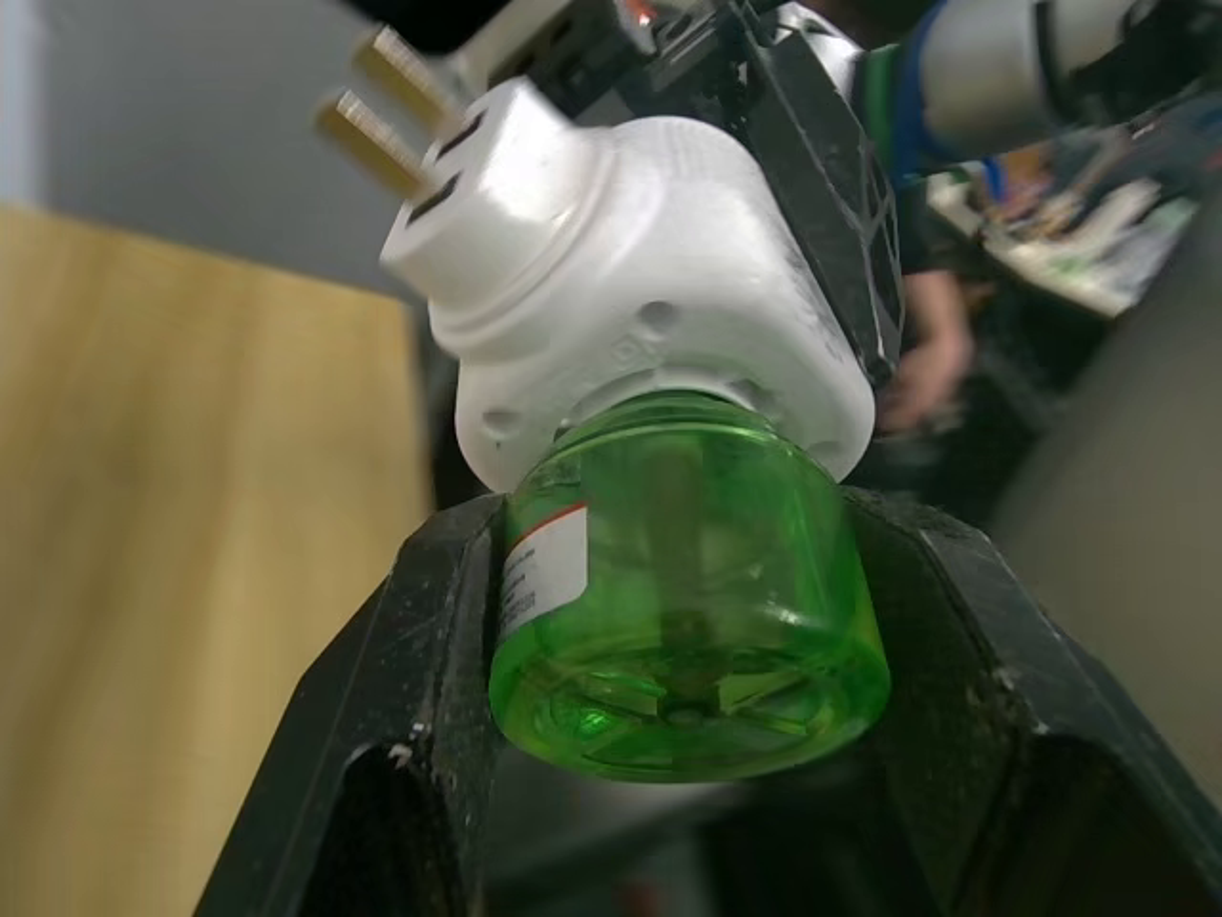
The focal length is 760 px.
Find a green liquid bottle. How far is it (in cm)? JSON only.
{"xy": [690, 593], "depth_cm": 6.7}
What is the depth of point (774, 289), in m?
0.088
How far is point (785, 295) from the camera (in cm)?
8.9
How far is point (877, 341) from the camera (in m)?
0.106
